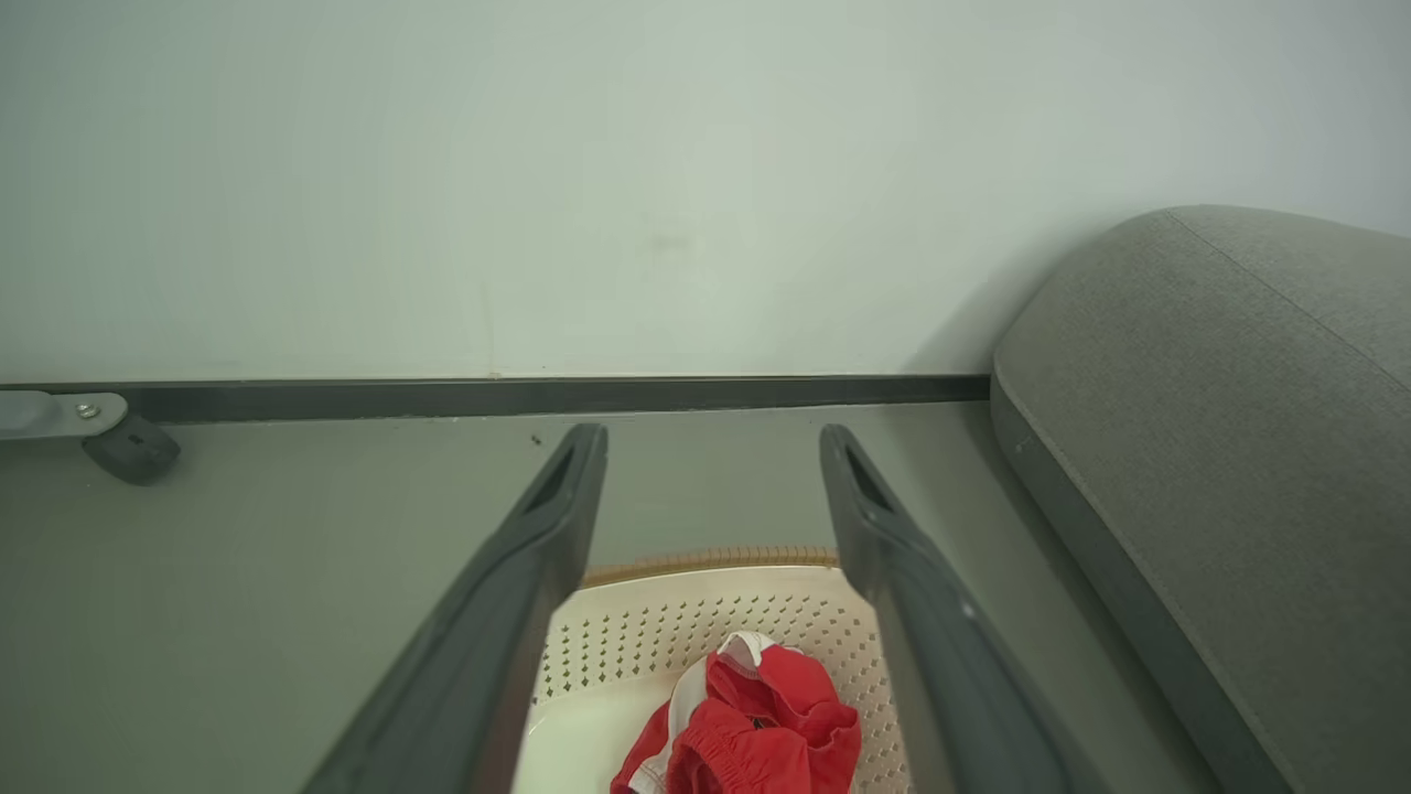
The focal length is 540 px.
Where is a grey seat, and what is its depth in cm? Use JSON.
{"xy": [1203, 382], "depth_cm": 39.3}
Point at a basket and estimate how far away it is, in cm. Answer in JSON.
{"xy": [634, 626], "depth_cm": 36.1}
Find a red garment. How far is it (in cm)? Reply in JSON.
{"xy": [772, 737], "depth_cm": 32.0}
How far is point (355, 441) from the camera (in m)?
0.487
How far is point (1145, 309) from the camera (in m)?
0.432
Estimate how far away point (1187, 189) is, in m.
0.498
